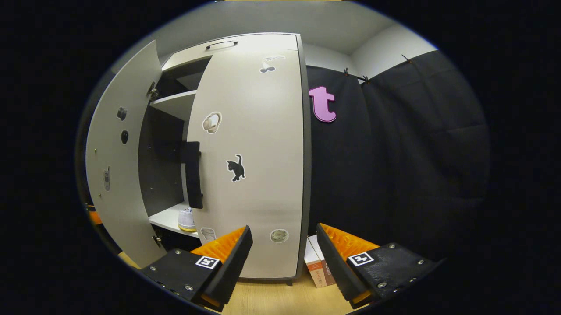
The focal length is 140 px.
distance camera to the white shoe near (187, 218): 29.0 centimetres
camera depth of the surface at (205, 150): 27.1 centimetres
the surface at (385, 202) range from camera: 72.3 centimetres
the surface at (328, 239) camera depth: 10.6 centimetres
farther object (the surface at (258, 120) | the surface at (339, 202)): The surface at (339, 202)
range to the surface at (234, 141): 28.1 centimetres
the white shoe near (187, 218) / the surface at (234, 141) distance: 28.0 centimetres
est. distance the surface at (339, 202) to the surface at (328, 239): 82.8 centimetres
